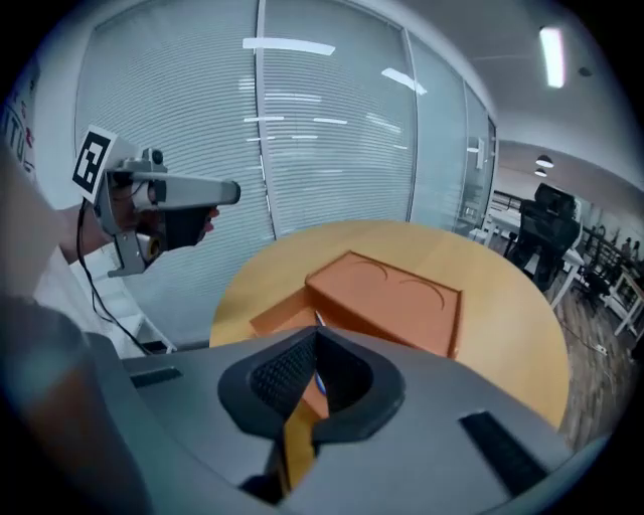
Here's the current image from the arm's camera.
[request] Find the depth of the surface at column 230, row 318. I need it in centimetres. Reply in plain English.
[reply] 27.9 cm or so.
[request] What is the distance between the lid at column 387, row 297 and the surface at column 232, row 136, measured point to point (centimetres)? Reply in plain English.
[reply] The distance is about 88.6 cm.
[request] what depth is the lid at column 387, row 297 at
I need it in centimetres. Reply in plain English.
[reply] Around 22.5 cm.
